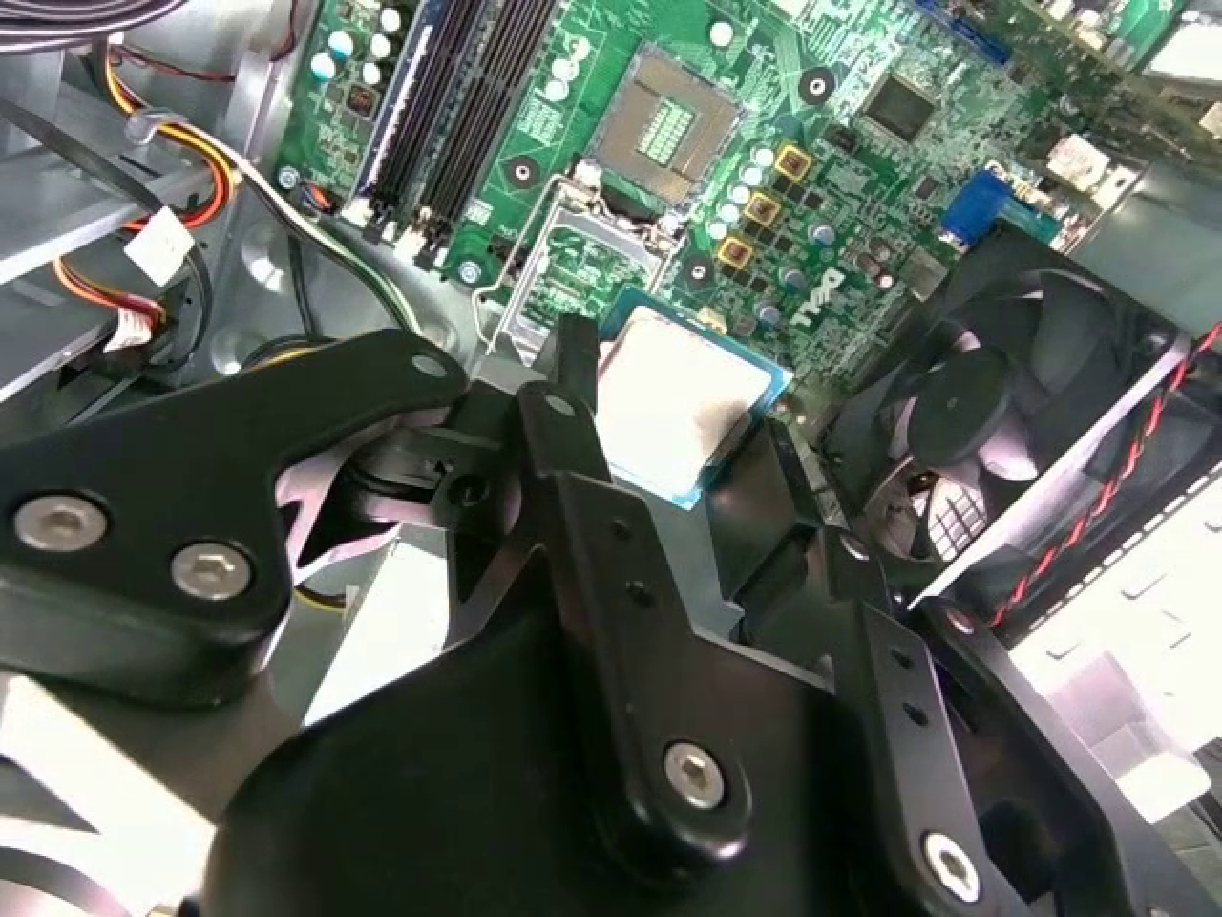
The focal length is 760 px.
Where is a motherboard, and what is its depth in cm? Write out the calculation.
Pixel: (783, 167)
Endpoints: (331, 194), (1091, 194)
Apparent span = 1091 − 331 = 760 px
Actual span ≈ 26.3 cm
Distance = focal length × actual span / apparent span = 760 × 26.3 / 760 = 26.3 cm
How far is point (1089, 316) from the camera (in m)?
0.18
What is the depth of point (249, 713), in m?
0.07
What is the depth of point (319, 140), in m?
0.27
